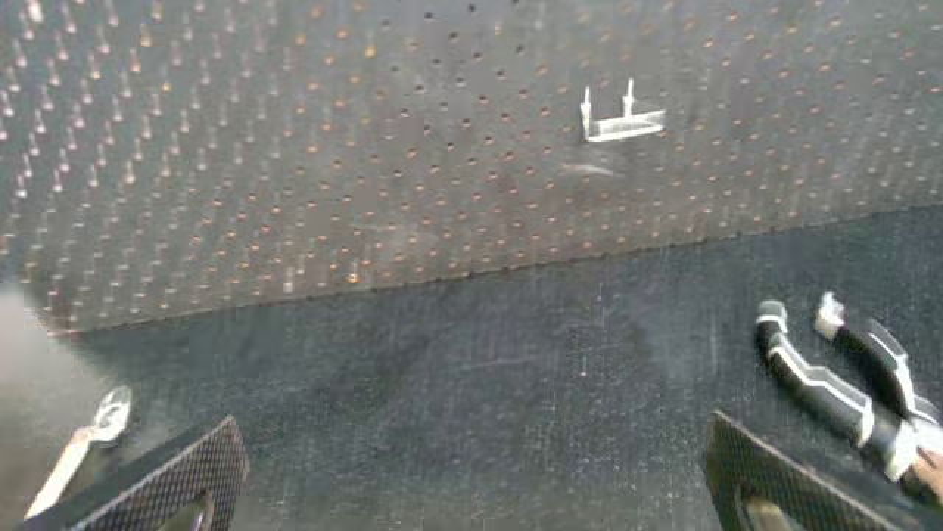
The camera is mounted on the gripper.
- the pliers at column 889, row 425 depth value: 22 cm.
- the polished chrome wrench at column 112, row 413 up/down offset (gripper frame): 15 cm down.
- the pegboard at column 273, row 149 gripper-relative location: 14 cm left; 0 cm up; 24 cm forward.
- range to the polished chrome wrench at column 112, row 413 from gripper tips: 33 cm.
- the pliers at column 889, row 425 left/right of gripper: Right.
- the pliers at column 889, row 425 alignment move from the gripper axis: 20 cm right; 9 cm down.
